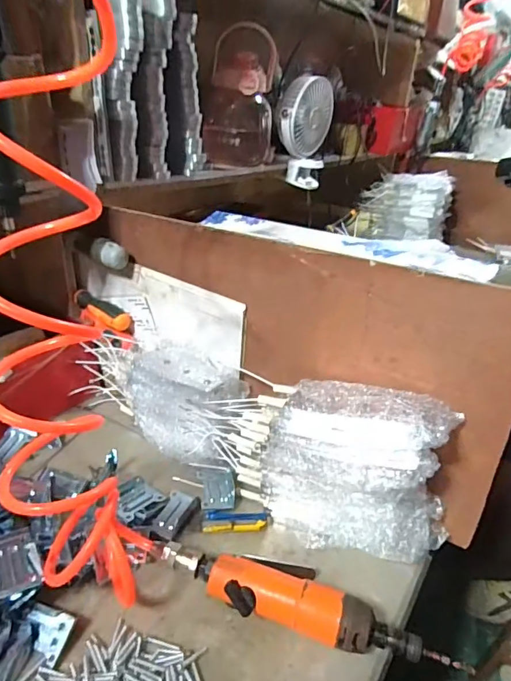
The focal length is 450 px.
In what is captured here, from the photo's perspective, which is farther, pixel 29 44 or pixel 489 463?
pixel 29 44

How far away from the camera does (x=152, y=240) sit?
560 mm

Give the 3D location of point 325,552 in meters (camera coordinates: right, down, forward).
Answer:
(0.070, 0.213, 0.453)

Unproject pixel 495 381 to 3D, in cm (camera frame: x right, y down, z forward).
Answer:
(20.5, 3.5, 38.4)

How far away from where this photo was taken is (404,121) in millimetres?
1285

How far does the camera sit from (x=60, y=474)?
1.685 ft

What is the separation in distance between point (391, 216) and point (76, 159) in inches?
39.94

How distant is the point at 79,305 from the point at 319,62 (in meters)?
0.876

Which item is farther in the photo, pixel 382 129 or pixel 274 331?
pixel 382 129

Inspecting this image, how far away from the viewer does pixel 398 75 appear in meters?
1.347

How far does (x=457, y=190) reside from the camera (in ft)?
4.824

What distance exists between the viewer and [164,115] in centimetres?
63.0

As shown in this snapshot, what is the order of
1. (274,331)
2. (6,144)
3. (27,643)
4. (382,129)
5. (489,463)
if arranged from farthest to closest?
1. (382,129)
2. (274,331)
3. (489,463)
4. (27,643)
5. (6,144)

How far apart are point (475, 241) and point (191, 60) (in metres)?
1.090

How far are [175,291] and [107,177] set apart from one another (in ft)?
0.600

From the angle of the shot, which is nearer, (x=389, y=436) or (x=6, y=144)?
(x=6, y=144)

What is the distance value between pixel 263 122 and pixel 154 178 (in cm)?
28.3

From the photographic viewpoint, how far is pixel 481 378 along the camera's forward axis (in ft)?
1.282

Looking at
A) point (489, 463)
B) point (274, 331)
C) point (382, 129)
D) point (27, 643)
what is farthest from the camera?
point (382, 129)

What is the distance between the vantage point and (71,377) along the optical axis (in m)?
0.650

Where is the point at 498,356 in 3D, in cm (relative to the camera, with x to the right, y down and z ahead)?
(20.1, 1.3, 37.3)

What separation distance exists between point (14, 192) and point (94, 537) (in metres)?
0.349

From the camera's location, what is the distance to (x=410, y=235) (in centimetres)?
130.8
